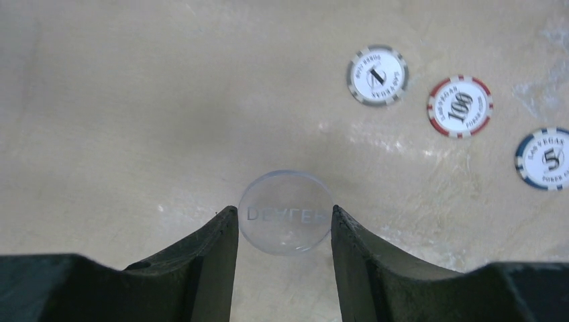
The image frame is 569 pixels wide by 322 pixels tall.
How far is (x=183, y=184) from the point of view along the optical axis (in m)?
0.218

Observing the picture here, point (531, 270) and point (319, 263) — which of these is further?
point (319, 263)

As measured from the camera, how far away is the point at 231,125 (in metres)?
0.210

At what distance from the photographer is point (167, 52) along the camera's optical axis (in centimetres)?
21.2

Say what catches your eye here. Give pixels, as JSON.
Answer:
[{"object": "clear round dealer disc", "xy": [286, 211]}]

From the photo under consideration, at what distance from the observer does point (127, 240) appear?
228mm

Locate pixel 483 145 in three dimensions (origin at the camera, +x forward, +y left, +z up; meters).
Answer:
(0.190, -0.127, 0.013)

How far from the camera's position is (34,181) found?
0.234 metres

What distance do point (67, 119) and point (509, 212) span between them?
0.330 metres

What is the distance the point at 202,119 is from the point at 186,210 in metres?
0.069

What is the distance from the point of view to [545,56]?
182mm

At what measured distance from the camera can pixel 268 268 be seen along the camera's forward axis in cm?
21.5

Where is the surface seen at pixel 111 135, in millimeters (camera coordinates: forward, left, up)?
(223, 137, 23)

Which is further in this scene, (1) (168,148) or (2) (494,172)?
(1) (168,148)

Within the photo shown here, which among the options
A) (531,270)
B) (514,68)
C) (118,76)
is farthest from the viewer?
(118,76)

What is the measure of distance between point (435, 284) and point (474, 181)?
7.09 inches

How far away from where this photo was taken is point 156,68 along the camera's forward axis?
0.214 m

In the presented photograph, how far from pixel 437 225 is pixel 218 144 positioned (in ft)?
0.536
